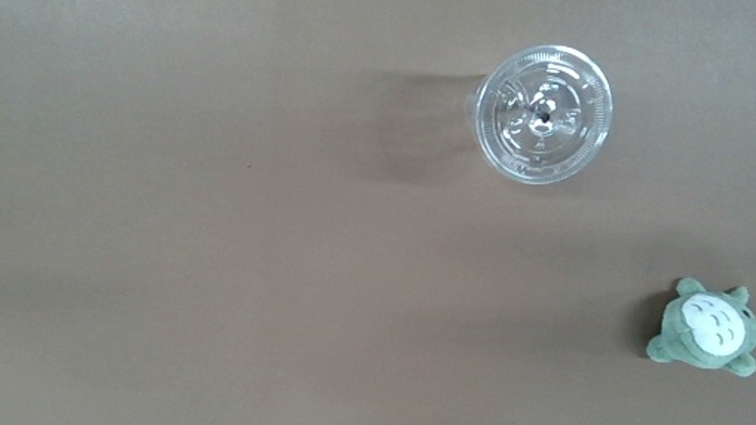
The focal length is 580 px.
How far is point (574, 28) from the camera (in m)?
0.532
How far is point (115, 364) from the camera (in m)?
0.632
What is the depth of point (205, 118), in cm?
55.2
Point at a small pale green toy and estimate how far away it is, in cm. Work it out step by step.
Position in the image: (712, 330)
Edges: (701, 368), (714, 293)
Size in the image = √((714 − 701)² + (368 − 293)²) = 76 px
Actual size ≈ 7.5 cm
Distance from the camera = focal length × actual size / size in the image = 580 × 7.5 / 76 = 57.2 cm
